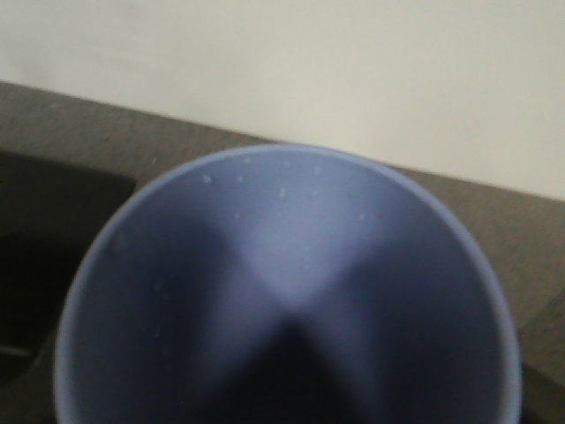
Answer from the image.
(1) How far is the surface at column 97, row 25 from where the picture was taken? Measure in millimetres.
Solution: 360 millimetres
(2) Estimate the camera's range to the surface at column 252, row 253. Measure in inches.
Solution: 4.7 inches
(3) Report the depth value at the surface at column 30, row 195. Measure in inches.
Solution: 11.9 inches
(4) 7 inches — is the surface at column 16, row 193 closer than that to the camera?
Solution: No
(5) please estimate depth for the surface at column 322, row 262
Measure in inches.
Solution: 4.8 inches
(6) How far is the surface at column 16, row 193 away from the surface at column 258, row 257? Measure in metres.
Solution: 0.252 metres
